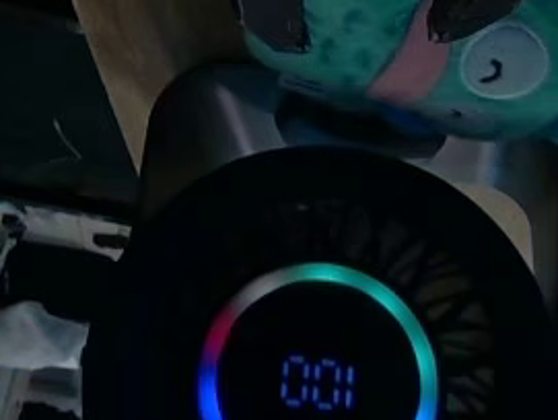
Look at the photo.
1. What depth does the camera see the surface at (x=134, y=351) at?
It's about 0.260 metres away.
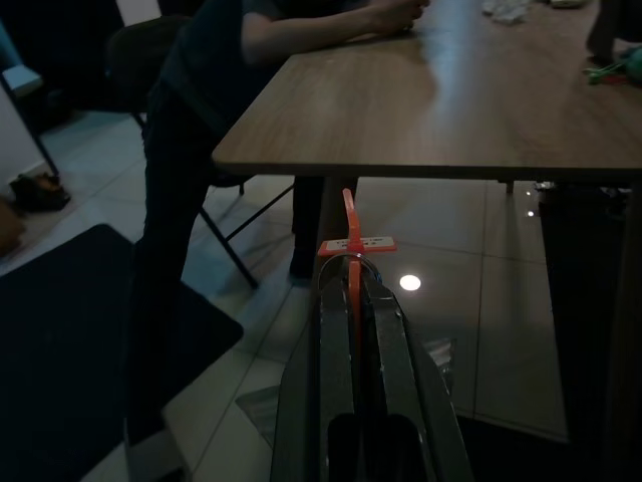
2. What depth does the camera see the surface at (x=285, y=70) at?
It's about 0.703 metres away.
